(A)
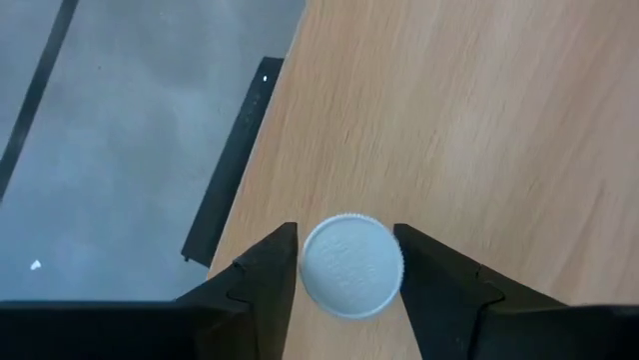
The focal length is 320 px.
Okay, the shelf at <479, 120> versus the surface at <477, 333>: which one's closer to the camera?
The surface at <477, 333>.
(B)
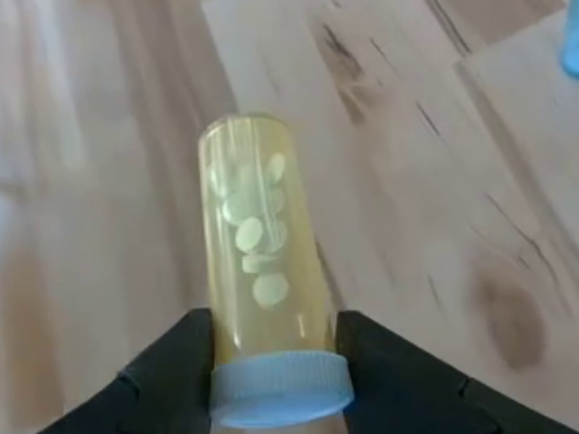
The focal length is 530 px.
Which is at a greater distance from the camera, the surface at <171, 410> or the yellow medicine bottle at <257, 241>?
The yellow medicine bottle at <257, 241>.
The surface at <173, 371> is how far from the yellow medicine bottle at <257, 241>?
Roughly 0.040 meters.
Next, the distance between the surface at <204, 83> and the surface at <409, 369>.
Roughly 0.207 meters.
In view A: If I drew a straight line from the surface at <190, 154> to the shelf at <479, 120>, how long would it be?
Roughly 1.062 meters.
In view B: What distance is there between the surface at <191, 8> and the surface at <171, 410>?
Roughly 0.249 meters.
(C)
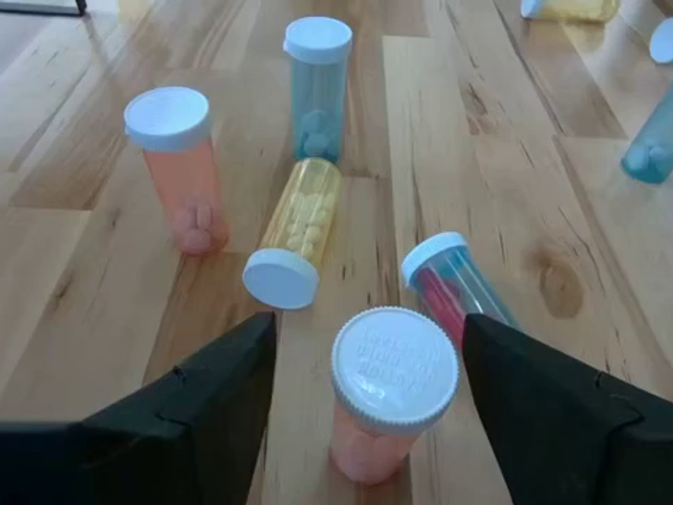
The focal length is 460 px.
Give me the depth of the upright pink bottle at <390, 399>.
Roughly 0.087 meters.
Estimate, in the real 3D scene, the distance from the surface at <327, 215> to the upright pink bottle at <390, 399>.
Roughly 0.105 meters.
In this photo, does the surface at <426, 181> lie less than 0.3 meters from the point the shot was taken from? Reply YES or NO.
YES.
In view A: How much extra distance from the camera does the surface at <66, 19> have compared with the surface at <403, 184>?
Roughly 1.069 meters.
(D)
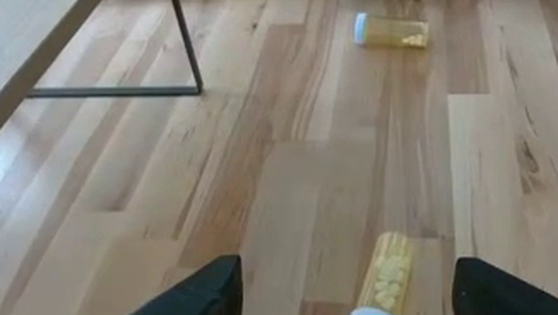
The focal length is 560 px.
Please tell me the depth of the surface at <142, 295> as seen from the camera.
Roughly 0.332 meters.
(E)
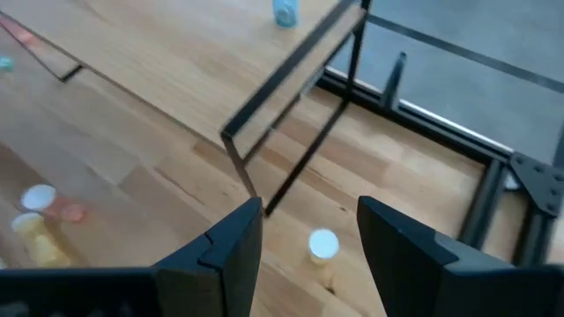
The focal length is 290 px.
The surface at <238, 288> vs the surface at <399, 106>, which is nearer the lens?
The surface at <238, 288>.
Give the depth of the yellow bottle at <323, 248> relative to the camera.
Roughly 0.257 meters.
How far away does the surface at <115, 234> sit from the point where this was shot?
Roughly 0.332 meters.
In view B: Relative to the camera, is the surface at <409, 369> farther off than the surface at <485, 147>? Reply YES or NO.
NO.
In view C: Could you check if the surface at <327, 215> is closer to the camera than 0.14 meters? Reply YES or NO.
NO.
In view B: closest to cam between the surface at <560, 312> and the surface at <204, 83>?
The surface at <560, 312>.
